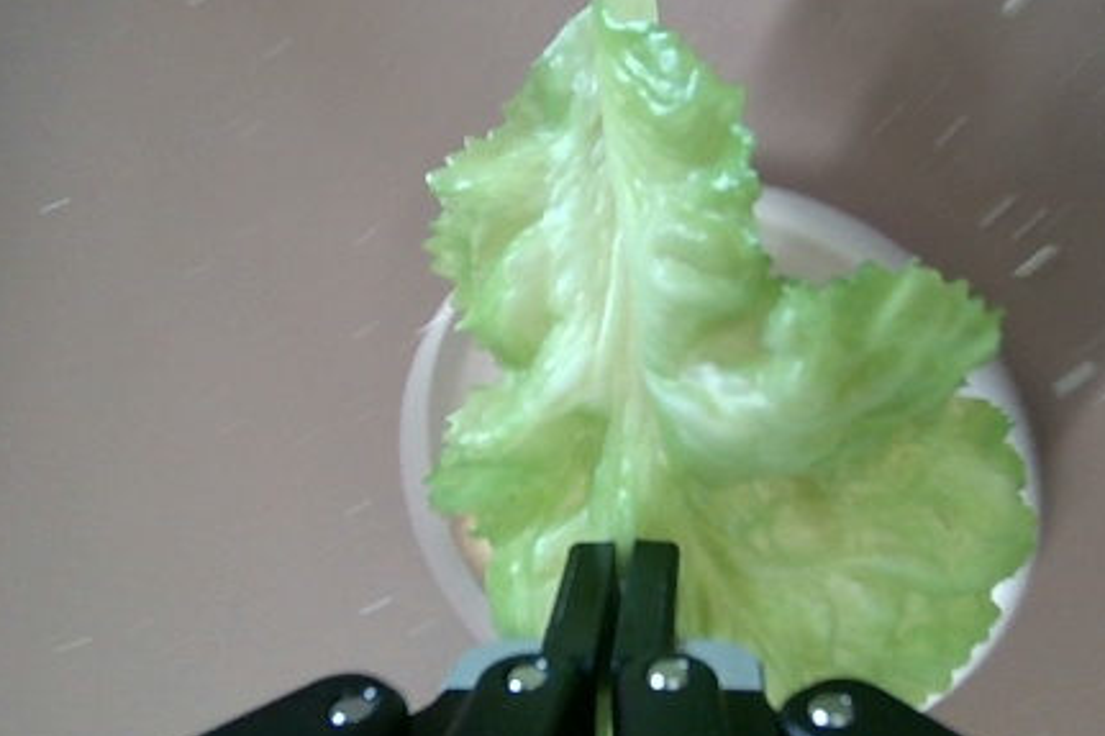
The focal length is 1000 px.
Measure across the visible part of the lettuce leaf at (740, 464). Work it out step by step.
True span ≈ 12.7 cm
Edges: (446, 161), (949, 680)
Apparent span = √((949 − 446)² + (680 − 161)²) = 723 px
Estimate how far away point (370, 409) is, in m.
0.369
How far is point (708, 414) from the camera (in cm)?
15.9
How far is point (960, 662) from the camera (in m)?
0.171
